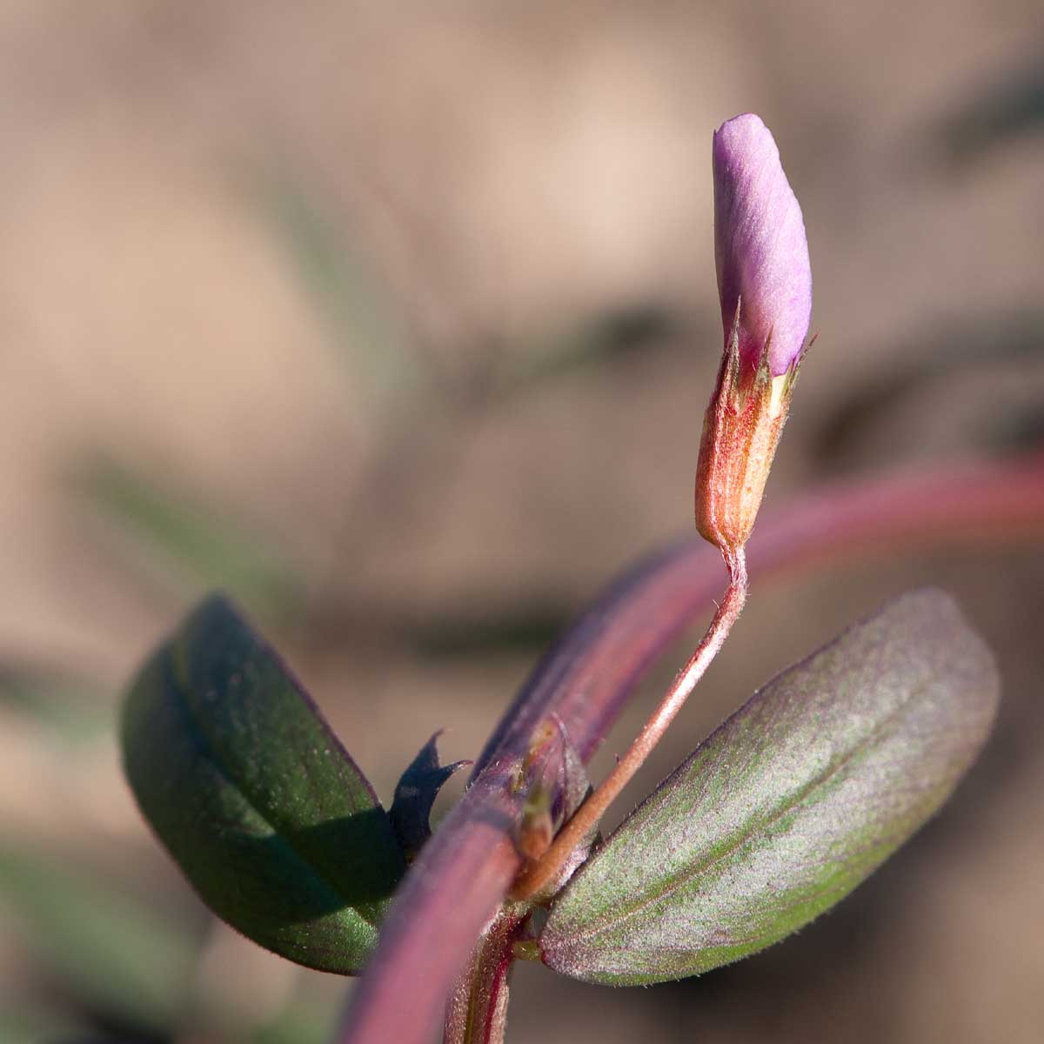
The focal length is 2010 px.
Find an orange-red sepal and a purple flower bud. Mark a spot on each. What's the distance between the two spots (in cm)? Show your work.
Orange-red sepal: pixel (738, 445), depth ≈ 5.4 cm
Purple flower bud: pixel (752, 329), depth ≈ 5.2 cm
Gap in the image plane ≈ 0.3 cm
Depth gap = 5.4 − 5.2 = 0.2 cm
Distance = √(gap in the image plane² + depth gap²) = √(0.3² + 0.2²) = 0.4 cm
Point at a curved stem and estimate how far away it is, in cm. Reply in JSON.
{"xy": [643, 739], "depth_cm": 4.9}
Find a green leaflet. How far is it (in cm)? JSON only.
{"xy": [784, 803], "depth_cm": 5.4}
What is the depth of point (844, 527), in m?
0.080
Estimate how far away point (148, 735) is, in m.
0.059
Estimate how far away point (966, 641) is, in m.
0.060
